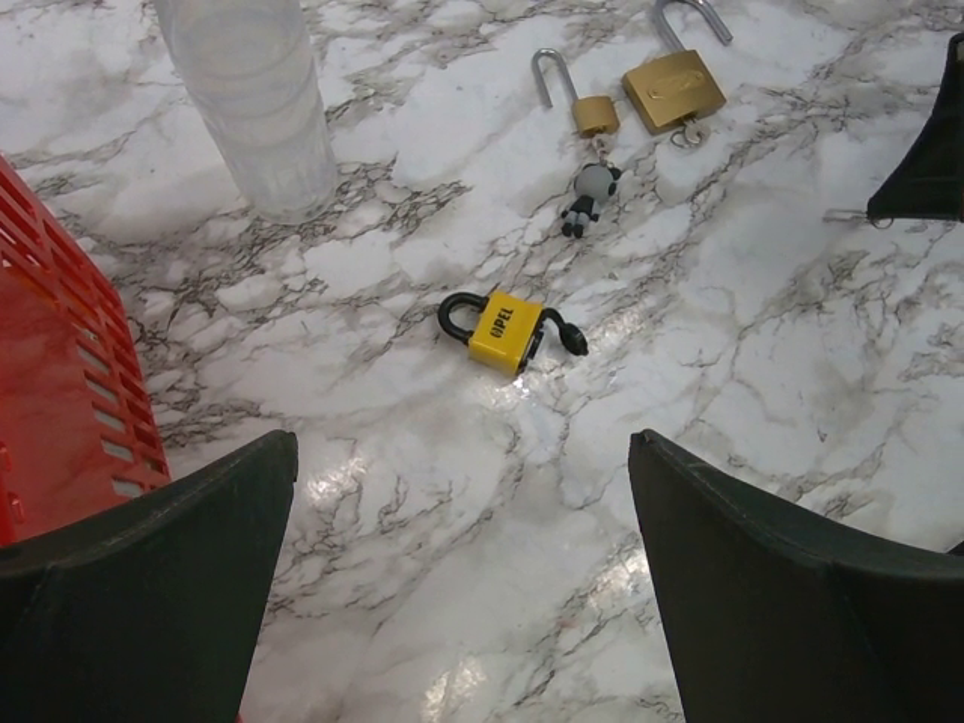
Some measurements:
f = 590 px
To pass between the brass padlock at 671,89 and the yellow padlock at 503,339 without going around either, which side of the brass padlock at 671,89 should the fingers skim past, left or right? left
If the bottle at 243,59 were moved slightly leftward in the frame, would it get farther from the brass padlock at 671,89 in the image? yes
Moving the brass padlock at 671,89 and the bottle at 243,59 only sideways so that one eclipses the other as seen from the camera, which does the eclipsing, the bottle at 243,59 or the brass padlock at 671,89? the bottle
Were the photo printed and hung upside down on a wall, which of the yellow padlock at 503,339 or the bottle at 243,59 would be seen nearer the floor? the bottle
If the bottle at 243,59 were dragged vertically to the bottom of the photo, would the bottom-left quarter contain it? yes
